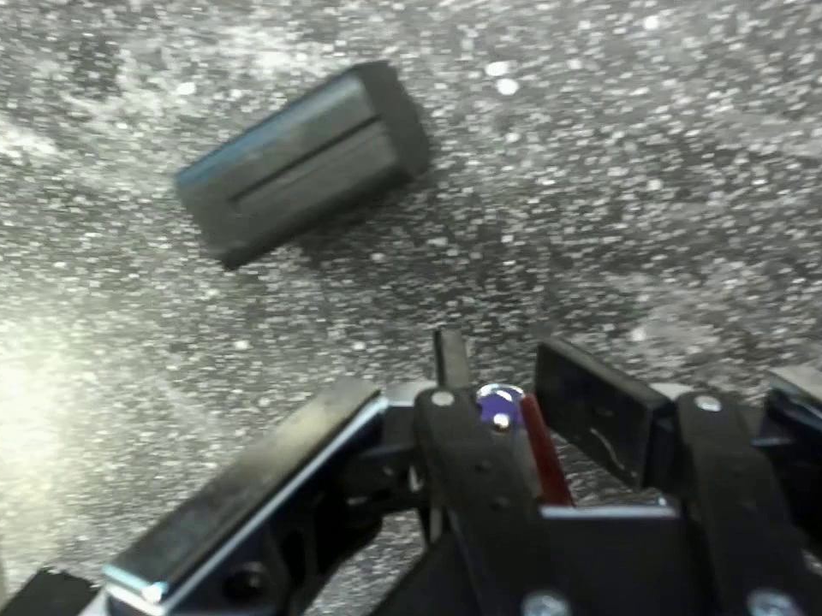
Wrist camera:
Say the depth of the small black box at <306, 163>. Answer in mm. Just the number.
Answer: 215
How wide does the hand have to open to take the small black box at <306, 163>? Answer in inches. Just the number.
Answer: 1.6
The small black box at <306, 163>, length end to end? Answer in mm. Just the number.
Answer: 93
